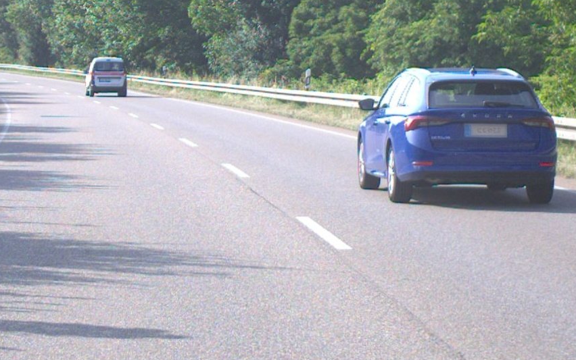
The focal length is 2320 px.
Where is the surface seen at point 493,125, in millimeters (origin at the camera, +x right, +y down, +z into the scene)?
(2041, -537, 23154)

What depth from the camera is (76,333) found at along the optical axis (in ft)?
42.2

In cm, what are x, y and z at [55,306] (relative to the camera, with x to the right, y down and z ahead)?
(-144, 78, 1431)

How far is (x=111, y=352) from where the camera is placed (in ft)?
39.6

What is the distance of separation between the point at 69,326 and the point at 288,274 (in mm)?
3450

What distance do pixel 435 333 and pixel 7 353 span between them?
2.53 metres

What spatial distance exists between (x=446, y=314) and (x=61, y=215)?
29.5 feet

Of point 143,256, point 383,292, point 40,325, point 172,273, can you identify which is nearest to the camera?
point 40,325

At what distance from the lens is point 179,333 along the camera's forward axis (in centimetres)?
1299

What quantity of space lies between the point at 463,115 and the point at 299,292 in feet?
26.9

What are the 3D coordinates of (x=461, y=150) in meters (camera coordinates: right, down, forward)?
(1.72, -0.30, 23.19)

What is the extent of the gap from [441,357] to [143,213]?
36.5ft

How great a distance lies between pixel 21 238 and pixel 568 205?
7.32 m

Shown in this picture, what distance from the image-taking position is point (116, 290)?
15.3 meters

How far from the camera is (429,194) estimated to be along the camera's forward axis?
23.8m

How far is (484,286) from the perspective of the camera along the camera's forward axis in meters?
15.8

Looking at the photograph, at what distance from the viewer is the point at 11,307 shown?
14098mm

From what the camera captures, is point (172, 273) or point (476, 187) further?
point (476, 187)

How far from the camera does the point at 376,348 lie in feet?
40.4

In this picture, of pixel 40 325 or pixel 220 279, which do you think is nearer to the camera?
pixel 40 325

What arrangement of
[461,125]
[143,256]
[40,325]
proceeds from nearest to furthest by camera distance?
[40,325] → [143,256] → [461,125]

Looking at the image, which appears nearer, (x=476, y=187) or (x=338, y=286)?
(x=338, y=286)

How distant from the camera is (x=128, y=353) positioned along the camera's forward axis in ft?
39.4
